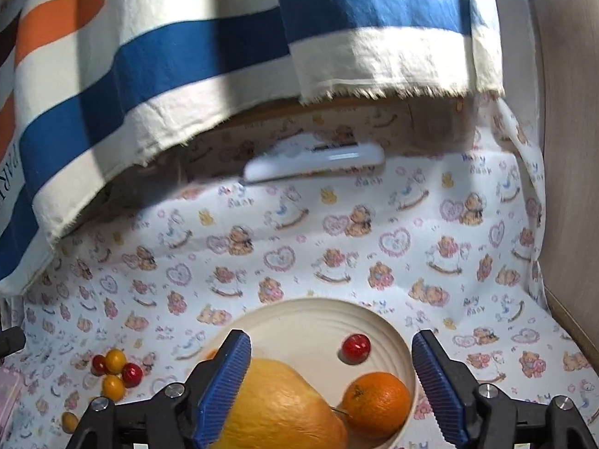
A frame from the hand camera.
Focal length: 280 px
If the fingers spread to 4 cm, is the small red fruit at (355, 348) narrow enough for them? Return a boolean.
true
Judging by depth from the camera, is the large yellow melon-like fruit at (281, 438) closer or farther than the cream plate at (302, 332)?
closer
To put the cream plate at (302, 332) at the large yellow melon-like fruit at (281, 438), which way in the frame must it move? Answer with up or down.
down
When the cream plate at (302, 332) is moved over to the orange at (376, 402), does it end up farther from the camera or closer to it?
closer
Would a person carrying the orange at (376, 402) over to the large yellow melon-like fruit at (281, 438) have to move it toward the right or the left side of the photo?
left
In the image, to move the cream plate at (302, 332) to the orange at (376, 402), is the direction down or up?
down
